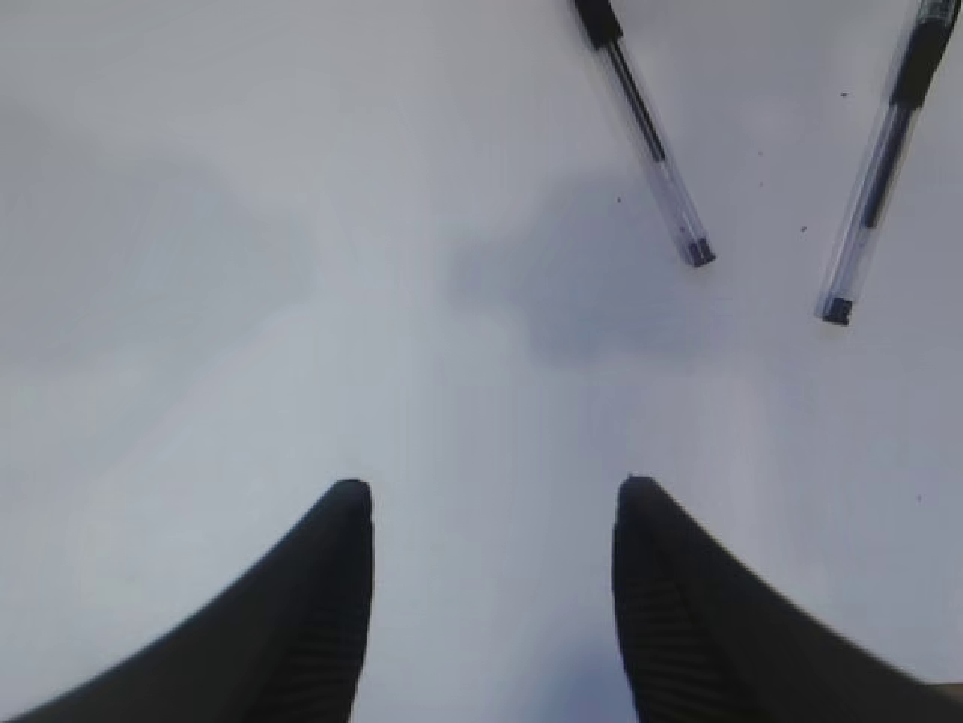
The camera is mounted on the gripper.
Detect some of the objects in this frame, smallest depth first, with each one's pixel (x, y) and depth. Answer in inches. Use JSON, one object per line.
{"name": "black pen", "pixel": [604, 29], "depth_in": 10.1}
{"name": "black pen", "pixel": [905, 118], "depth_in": 10.8}

